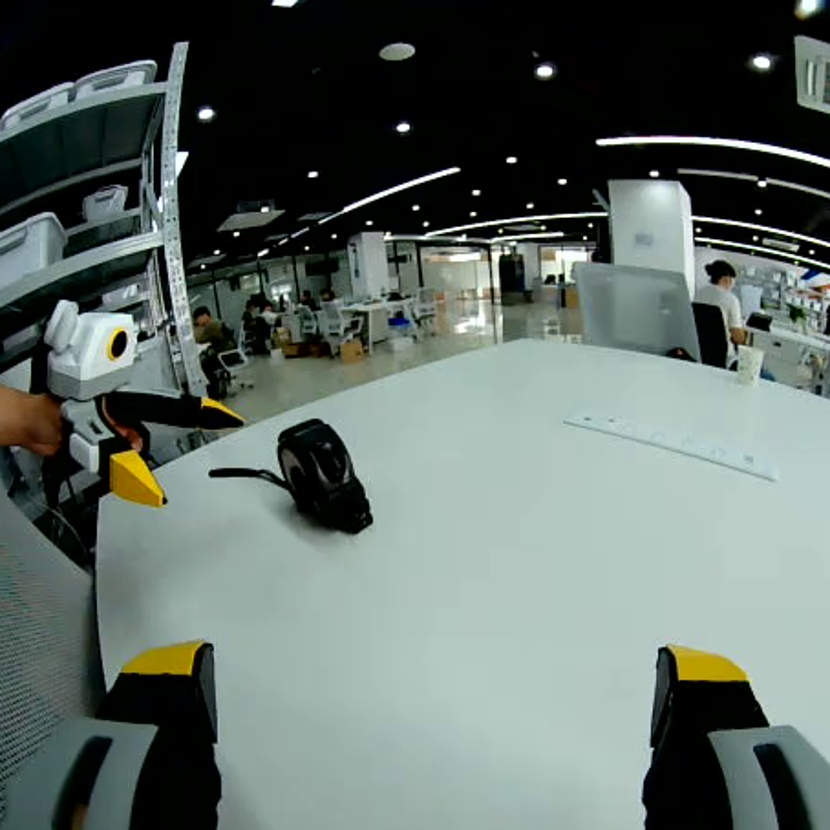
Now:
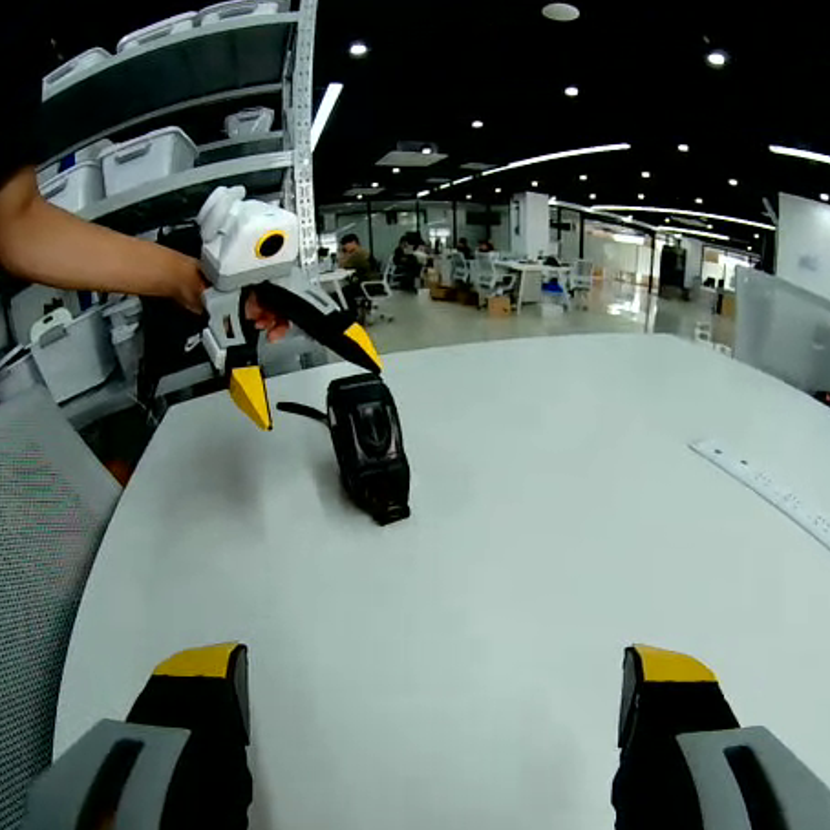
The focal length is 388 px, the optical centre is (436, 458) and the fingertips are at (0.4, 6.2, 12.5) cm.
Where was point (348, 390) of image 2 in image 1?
[302, 434]
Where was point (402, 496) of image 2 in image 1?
[364, 507]
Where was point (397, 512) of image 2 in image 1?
[365, 520]
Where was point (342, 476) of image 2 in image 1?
[303, 508]
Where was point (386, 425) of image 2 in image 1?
[341, 454]
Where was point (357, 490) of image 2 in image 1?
[325, 513]
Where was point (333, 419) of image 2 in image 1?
[290, 463]
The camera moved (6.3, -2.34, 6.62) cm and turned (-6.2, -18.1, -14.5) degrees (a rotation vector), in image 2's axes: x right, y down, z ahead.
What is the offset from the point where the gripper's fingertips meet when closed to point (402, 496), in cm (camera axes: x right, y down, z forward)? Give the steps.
In image 1: (364, 507)
Lens distortion: small
With the camera's turn undone = (364, 507) rotated by (6.2, 18.1, 14.5) degrees = (482, 461)
Parallax in x = 482 - 402 = 80 px
Pixels from centre = 482 - 436 = 46 px
Depth = (focal length × move right - pixels from centre × move ahead) / parallax = (388 × 6.3 - 46 × 6.62) / 80 = (2444.4 - 304.52) / 80 = 2139.88 / 80 = 26.7 cm
Right of the camera = (x - centre x) × depth / focal length = (402 - 436) × 26.7 / 388 = -2.3 cm
Down from the camera = (y - centre y) × depth / focal length = (496 - 458) × 26.7 / 388 = 2.6 cm
From the fingertips = (right, down, depth) - fingertips = (-2.3, 2.6, 26.7) - (0.4, 6.2, 12.5) = (-2.7, -3.6, 14.2) cm
If I closed now, would that point be between the fingertips? no
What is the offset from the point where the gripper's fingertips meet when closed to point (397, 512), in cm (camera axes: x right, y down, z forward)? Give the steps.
In image 1: (365, 520)
Lens distortion: small
With the camera's turn undone = (365, 520) rotated by (6.2, 18.1, 14.5) degrees = (480, 473)
Parallax in x = 480 - 397 = 83 px
Pixels from centre = 480 - 436 = 44 px
Depth = (focal length × move right - pixels from centre × move ahead) / parallax = (388 × 6.3 - 44 × 6.62) / 83 = (2444.4 - 291.28) / 83 = 2153.12 / 83 = 25.9 cm
Right of the camera = (x - centre x) × depth / focal length = (397 - 436) × 25.9 / 388 = -2.6 cm
Down from the camera = (y - centre y) × depth / focal length = (512 - 458) × 25.9 / 388 = 3.6 cm
From the fingertips = (right, down, depth) - fingertips = (-2.6, 3.6, 25.9) - (0.4, 6.2, 12.5) = (-3.0, -2.6, 13.4) cm
If I closed now, would that point be between the fingertips? no
